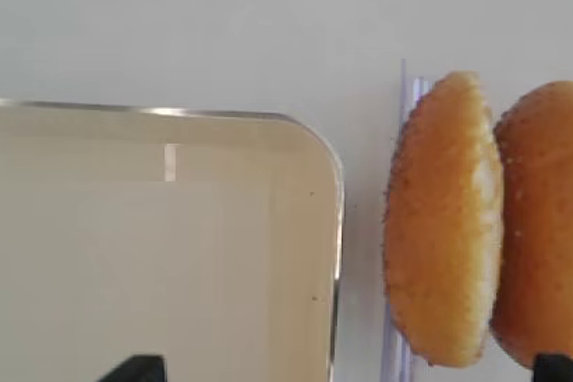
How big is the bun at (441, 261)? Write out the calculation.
Actual size ≈ 8.5 cm
Edges: (438, 364), (447, 75)
Size in pixels = √((447 - 438)² + (364 - 75)²) = 289 px
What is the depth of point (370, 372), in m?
0.28
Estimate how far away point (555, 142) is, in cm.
18.8
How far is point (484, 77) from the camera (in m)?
0.28
